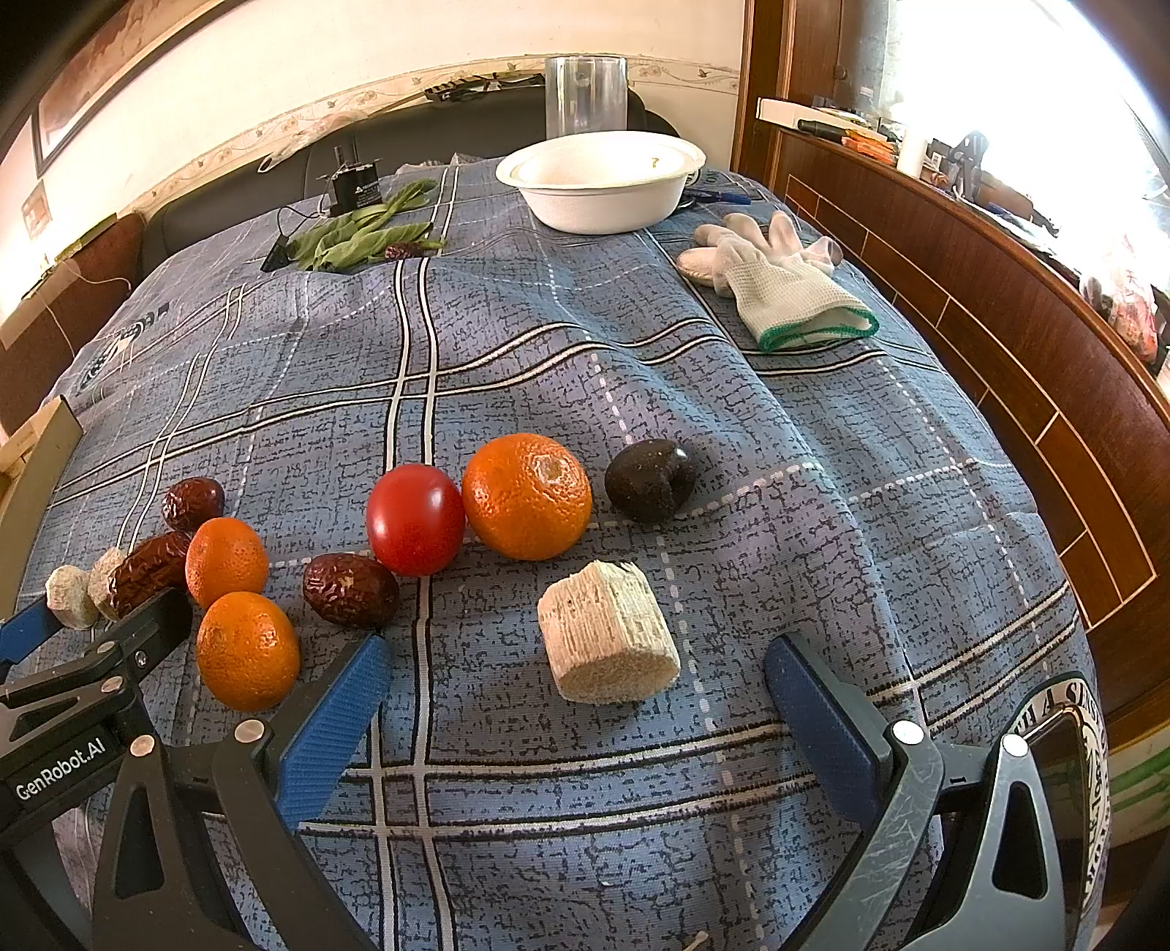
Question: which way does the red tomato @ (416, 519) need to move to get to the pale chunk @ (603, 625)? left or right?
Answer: right

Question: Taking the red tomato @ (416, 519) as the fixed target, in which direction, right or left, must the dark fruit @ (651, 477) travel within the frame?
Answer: left

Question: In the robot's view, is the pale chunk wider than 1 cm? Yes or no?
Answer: yes

